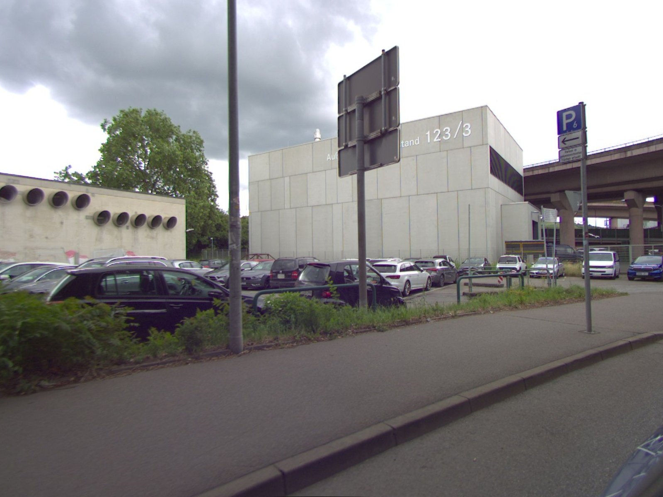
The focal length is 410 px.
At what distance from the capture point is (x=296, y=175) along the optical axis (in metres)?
56.1

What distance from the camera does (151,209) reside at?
1336 inches

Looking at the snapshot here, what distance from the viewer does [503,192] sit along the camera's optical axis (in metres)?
47.2

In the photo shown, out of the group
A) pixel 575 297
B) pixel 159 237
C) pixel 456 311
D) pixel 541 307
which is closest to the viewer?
pixel 456 311

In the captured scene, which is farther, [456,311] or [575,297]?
[575,297]

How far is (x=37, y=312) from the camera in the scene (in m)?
4.24

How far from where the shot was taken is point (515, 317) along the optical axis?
8.12m

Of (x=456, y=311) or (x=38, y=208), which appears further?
(x=38, y=208)

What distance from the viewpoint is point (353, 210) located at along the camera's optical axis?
5106 cm

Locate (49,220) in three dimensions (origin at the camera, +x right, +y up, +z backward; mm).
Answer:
(-19063, 1844, -27212)

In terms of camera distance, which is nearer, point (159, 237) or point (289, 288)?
point (289, 288)

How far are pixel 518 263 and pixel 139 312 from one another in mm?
28510

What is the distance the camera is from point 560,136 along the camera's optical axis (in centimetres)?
714

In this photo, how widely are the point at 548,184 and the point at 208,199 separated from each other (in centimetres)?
5144

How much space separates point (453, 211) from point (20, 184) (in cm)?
3780

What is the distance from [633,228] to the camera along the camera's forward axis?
7405 centimetres

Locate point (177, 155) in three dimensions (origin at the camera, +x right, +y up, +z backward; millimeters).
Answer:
(-17021, 9896, -44737)

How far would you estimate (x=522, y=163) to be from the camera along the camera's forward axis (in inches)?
2314

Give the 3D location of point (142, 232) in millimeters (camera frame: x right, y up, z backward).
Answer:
(-15487, 1296, -33181)

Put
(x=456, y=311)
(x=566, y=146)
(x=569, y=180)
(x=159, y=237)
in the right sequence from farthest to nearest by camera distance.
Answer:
1. (x=569, y=180)
2. (x=159, y=237)
3. (x=456, y=311)
4. (x=566, y=146)

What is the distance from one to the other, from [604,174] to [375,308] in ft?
198

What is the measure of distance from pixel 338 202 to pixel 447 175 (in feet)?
46.1

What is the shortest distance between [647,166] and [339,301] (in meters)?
57.9
